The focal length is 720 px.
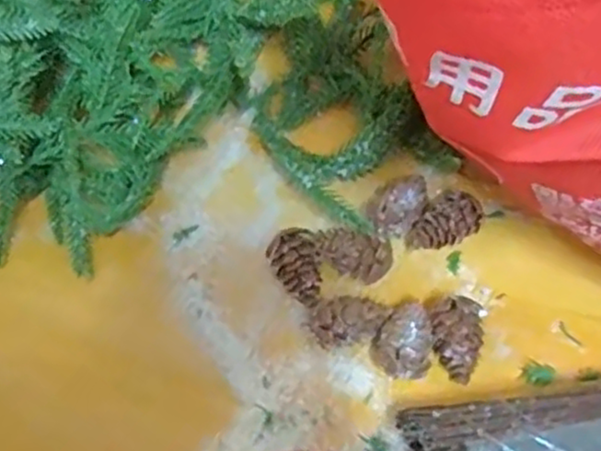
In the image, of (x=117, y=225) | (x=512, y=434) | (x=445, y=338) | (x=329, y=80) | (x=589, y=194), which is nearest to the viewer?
(x=589, y=194)

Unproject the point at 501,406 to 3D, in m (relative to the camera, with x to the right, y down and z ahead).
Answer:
(0.078, 0.070, 0.284)

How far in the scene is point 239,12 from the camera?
1.208 ft

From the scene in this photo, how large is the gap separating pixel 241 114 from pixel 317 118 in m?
0.041

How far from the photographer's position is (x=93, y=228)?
1.090 feet

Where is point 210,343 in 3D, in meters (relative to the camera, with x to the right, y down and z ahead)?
(-0.040, 0.053, 0.321)

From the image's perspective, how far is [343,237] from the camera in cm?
32.8

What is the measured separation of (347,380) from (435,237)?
76 mm

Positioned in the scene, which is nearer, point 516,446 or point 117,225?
point 516,446

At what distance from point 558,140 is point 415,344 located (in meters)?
0.108

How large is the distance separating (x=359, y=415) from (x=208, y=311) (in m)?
0.082

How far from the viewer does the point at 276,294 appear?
1.092 ft

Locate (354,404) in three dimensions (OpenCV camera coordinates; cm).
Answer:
(2.3, 7.6, 30.7)

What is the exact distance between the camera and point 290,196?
359mm

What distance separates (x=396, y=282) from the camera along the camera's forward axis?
1.090 feet

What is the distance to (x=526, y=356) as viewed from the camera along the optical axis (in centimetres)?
31.7

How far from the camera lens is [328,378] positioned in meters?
0.313

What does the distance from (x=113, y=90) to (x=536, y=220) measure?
0.210 metres

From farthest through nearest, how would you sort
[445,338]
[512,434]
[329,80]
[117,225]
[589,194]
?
[329,80], [117,225], [445,338], [512,434], [589,194]

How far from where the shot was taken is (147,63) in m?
0.357

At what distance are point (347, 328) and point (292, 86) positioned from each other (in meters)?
0.142

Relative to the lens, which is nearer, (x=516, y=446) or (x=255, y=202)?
(x=516, y=446)

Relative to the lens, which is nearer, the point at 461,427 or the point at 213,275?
the point at 461,427
